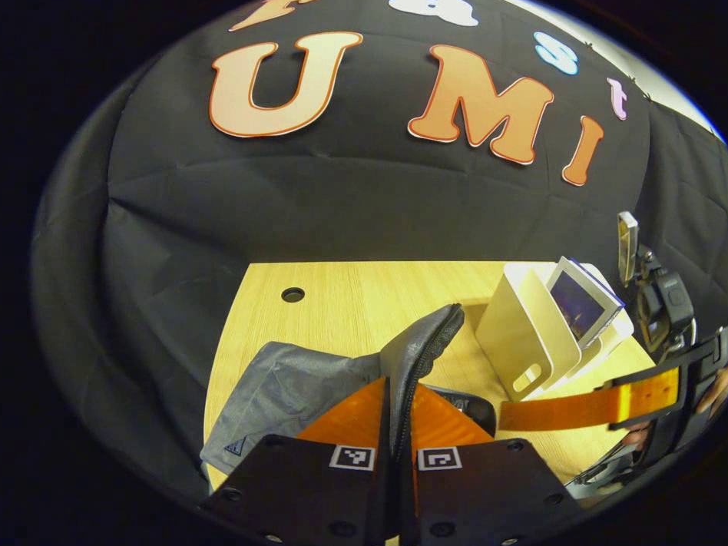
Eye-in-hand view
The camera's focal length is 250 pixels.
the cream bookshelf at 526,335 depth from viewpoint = 32 cm
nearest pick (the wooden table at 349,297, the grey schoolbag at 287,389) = The grey schoolbag
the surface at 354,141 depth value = 44 cm
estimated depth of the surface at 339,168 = 48 cm
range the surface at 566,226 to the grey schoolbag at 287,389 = 104 cm
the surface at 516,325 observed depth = 35 cm
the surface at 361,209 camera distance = 57 cm
